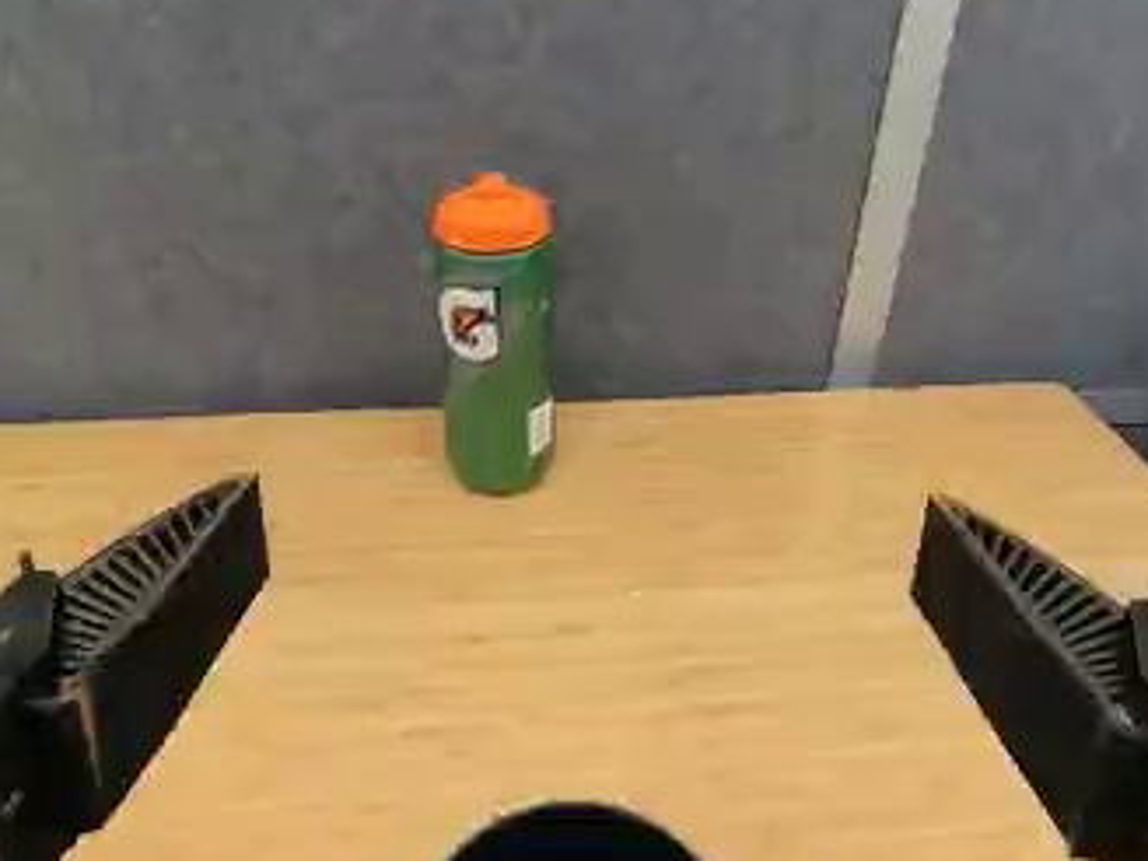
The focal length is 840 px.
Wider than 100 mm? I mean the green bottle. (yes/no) no
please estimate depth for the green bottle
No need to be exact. 482 mm
